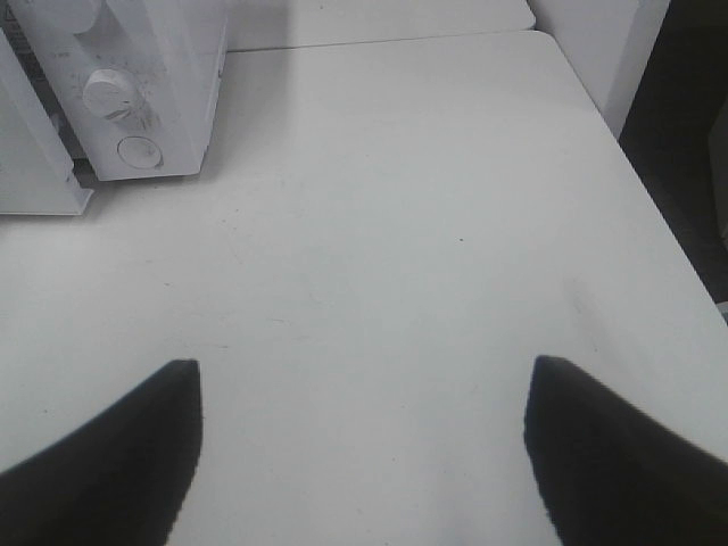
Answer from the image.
Operator: How far does the camera sit from the microwave @ (138, 80)? I need it in cm.
Robot: 44.9cm
Operator: How much distance separates the camera from the surface at (724, 66)? I need it in cm.
Robot: 185.2cm
Operator: Is the separation between the surface at (685, 72) and the camera under 80cm? (yes/no)
Robot: no
Operator: I'd like to know how much farther the surface at (535, 117) is than the surface at (609, 242) from where the camera is. I need it in cm.
Robot: 11.6cm
Operator: Less than 21cm between the lens and the surface at (527, 302)? (yes/no)
Robot: no
Operator: what depth is the surface at (362, 362) at
I need it in cm.
Robot: 40.7cm
Operator: From the camera, how far is the surface at (507, 393)? I need it in cm.
Robot: 38.9cm
Operator: how far is it the surface at (609, 242) to the microwave @ (138, 80)
I need it in cm.
Robot: 40.2cm
